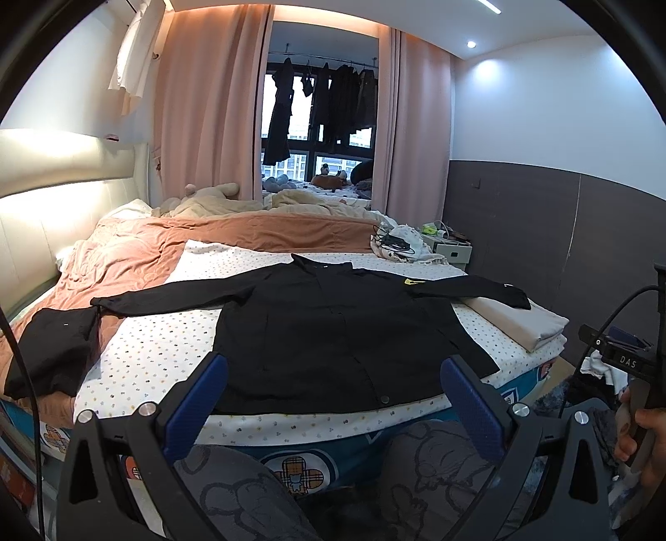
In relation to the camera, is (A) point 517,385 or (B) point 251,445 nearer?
(B) point 251,445

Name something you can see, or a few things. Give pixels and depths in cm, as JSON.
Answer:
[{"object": "orange quilt", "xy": [233, 233], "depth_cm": 106.5}, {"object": "large black long-sleeved jacket", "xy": [329, 333], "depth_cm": 51.3}]

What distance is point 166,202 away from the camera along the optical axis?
1.542 metres

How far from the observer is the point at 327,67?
1.876 m

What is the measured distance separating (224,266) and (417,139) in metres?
1.823

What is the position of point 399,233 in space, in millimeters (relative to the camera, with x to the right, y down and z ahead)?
(364, -256, 1292)

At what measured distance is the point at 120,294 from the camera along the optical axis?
61.1 cm

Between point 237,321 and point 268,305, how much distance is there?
0.113m

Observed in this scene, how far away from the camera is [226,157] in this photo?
164.4 centimetres

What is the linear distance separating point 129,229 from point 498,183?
2370 millimetres

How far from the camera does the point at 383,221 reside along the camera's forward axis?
1.415 meters

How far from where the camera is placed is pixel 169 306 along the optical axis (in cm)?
57.3

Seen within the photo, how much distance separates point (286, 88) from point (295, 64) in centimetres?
42.7

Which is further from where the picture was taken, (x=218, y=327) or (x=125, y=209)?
(x=125, y=209)

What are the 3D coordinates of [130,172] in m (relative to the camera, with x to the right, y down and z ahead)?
(-1.415, -0.783, 1.283)

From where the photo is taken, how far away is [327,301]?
2.275 feet

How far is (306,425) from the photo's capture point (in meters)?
0.348

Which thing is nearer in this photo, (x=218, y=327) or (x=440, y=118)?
(x=218, y=327)
